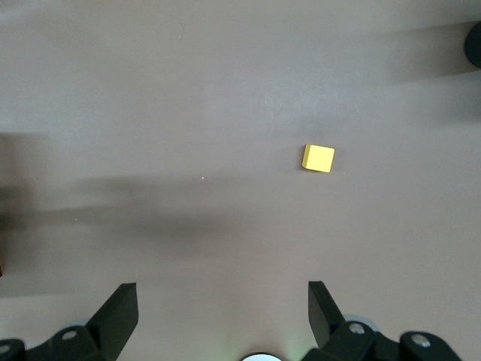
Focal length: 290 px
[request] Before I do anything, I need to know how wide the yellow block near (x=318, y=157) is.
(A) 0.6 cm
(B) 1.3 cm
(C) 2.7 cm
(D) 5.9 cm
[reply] (D)
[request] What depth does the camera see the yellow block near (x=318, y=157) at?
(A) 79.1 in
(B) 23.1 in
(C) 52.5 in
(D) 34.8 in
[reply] (B)
